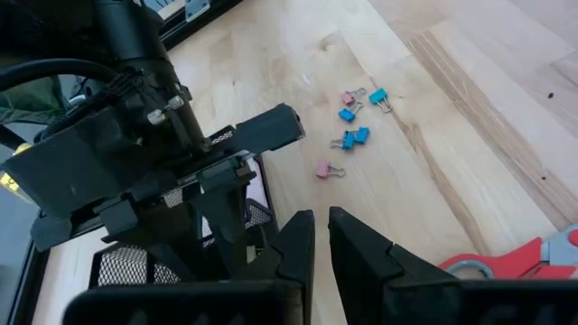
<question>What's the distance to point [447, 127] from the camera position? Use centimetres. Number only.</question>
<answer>24.3</answer>
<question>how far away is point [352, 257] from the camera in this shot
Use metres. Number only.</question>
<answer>0.077</answer>
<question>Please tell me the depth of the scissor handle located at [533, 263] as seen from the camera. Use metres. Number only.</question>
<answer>0.175</answer>
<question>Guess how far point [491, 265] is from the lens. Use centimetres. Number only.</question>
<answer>18.2</answer>
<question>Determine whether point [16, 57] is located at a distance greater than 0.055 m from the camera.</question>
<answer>yes</answer>
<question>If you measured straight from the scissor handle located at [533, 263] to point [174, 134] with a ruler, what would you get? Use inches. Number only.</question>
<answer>8.8</answer>
